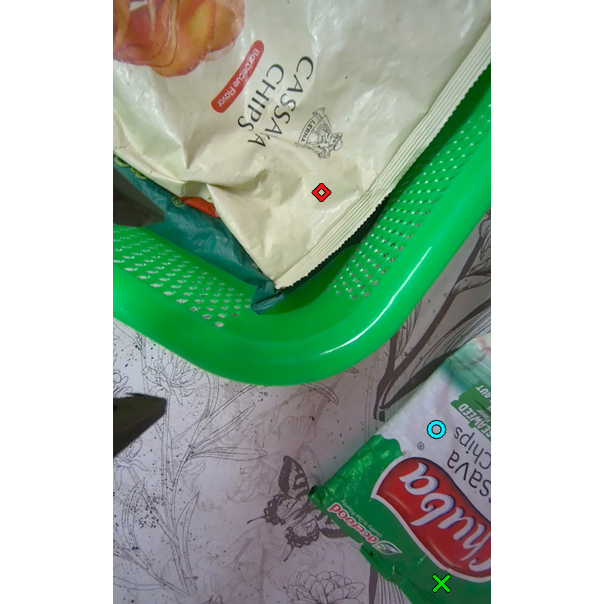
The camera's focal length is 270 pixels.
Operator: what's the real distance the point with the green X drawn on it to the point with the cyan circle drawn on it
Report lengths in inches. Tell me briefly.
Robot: Looks like 5.0 in.
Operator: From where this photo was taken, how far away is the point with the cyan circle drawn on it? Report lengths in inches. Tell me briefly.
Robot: I'd estimate 8.4 in.
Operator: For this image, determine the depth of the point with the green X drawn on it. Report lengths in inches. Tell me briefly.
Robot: I'd estimate 8.3 in.
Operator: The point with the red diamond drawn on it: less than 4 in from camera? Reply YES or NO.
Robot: NO
